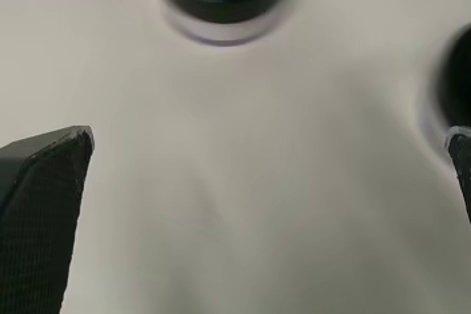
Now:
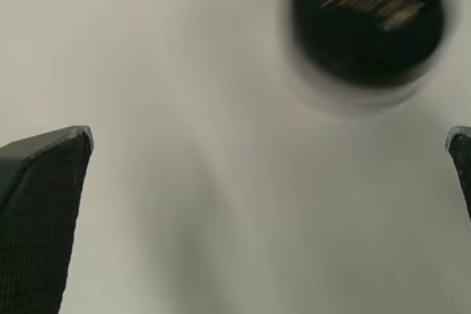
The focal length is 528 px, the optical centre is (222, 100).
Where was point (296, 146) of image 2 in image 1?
[181, 66]
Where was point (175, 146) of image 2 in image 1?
[77, 67]
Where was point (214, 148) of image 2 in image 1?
[111, 69]
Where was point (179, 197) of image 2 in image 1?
[77, 107]
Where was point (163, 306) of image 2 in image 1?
hidden
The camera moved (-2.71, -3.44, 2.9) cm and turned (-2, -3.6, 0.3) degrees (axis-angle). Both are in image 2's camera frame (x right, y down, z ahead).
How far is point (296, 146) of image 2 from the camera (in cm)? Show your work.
Match in image 1: (181, 66)
Lens distortion: small
With the camera's turn undone = (181, 66) rotated by (2, 3.6, -0.3) degrees = (214, 48)
Shift in y = 48 - 146 = -98 px
Pixels from centre = 48 - 100 = -52 px
Depth = (focal length * move down - pixels from centre * move ahead) / shift = (528 * (-3.44) - (-52) * 2.9) / (-98) = (-1816.32 - (-150.8)) / (-98) = -1665.52 / (-98) = 17.0 cm
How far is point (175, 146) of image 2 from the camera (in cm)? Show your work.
Match in image 1: (77, 67)
Lens distortion: small
With the camera's turn undone = (77, 67) rotated by (2, 3.6, -0.3) degrees = (112, 50)
Shift in y = 50 - 146 = -96 px
Pixels from centre = 50 - 100 = -50 px
Depth = (focal length * move down - pixels from centre * move ahead) / shift = (528 * (-3.44) - (-50) * 2.9) / (-96) = (-1816.32 - (-145)) / (-96) = -1671.32 / (-96) = 17.4 cm
